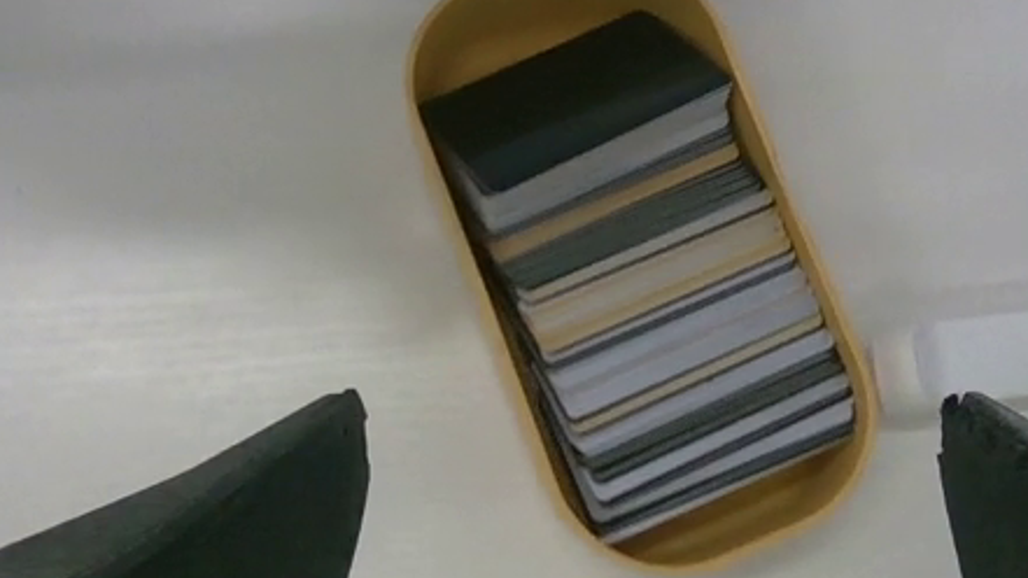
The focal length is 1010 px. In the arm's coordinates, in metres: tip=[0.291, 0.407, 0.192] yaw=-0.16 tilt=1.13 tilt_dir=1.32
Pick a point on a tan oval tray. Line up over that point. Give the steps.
Tan oval tray: pixel (518, 10)
Going straight down, the gripper lands at: (560, 474)
Gap right in the picture ≈ -0.017 m
Gap up in the picture ≈ 0.146 m
Picture right, in the arm's axes = (cos(yaw), sin(yaw)) = (cos(-0.16), sin(-0.16)) = (0.987, -0.159)
Picture up, in the arm's axes = (-sin(yaw), cos(yaw)) = (0.159, 0.987)
Move = gap right * picture right + gap up * picture up = -0.017 * (0.987, -0.159) + 0.146 * (0.159, 0.987) = (0.006, 0.147) m
Target = tip + move = (0.291, 0.407) + (0.006, 0.147) = (0.297, 0.554) m
Length of the move = sqrt(0.006^2 + 0.147^2) = 0.147 m
Already lined up (within 0.02 m)? 0.147 >= 0.02, so no
